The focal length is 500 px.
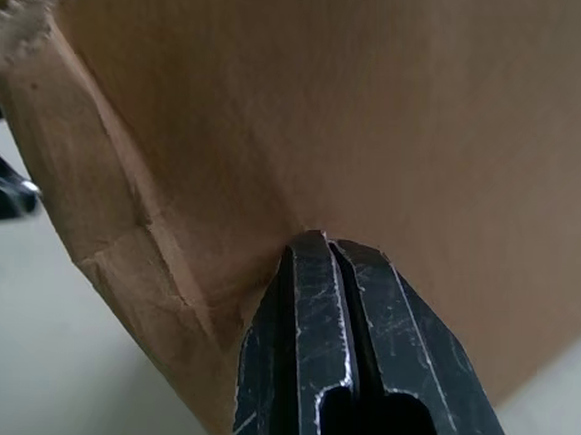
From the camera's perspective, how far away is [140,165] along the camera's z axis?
83 millimetres

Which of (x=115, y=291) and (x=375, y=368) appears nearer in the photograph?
(x=375, y=368)

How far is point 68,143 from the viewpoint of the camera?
0.08m

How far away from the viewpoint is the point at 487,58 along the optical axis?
4.02 inches

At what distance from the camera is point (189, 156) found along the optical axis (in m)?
0.09

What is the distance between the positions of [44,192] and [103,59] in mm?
24

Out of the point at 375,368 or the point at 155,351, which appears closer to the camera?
the point at 375,368

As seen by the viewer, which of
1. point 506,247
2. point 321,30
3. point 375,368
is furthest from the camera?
point 506,247

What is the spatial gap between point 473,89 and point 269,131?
46 mm

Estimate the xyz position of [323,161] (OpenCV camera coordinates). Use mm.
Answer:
(6, -11, 95)

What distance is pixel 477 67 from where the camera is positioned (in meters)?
0.10

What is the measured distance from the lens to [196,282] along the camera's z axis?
94 millimetres

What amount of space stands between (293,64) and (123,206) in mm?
38

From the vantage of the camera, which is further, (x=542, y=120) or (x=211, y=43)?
(x=542, y=120)

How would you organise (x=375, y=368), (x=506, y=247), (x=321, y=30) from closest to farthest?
(x=375, y=368), (x=321, y=30), (x=506, y=247)

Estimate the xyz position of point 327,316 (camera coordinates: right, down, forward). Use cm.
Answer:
(0.5, 1.3, 6.8)

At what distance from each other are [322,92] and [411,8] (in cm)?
2.3

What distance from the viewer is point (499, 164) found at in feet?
0.36

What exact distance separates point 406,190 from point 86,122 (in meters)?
0.06

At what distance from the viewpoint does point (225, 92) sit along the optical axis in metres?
0.08

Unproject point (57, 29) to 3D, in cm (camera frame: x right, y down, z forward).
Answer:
(-3.4, -2.8, 7.1)

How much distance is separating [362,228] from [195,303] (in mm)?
37

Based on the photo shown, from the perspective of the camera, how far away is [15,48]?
0.07 metres
